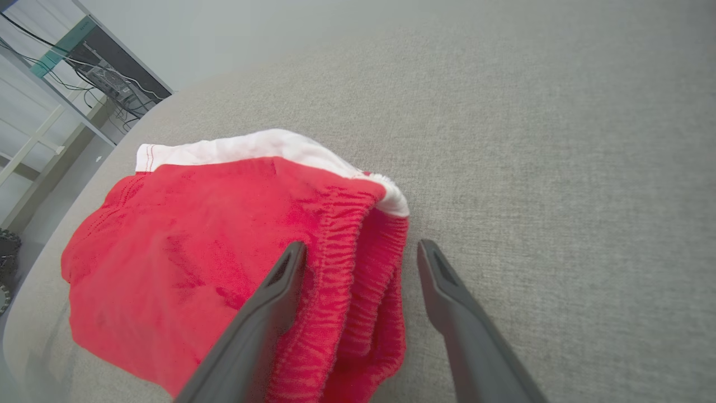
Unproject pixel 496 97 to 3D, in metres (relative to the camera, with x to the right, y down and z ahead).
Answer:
(0.084, -0.062, 0.162)

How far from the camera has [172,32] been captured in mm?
667

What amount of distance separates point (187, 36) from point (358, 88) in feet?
2.275

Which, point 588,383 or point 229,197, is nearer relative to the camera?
point 588,383

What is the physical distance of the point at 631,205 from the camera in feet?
0.340

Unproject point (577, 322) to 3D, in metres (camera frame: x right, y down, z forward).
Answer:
(0.077, 0.042, 0.092)

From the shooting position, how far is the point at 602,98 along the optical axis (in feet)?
0.438

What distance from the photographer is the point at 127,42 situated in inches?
28.12

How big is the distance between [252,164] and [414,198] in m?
0.097

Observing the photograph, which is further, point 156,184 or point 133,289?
point 156,184

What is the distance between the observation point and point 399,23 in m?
0.280

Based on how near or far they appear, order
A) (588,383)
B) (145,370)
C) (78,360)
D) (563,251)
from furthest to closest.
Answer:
(78,360) > (145,370) > (563,251) > (588,383)

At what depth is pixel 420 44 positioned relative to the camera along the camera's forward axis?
236mm

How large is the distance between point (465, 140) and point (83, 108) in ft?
6.616

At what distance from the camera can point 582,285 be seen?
0.097 m

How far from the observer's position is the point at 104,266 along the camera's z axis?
0.189 metres

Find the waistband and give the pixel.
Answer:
[358,269]

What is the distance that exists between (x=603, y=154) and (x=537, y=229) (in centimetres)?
4.8
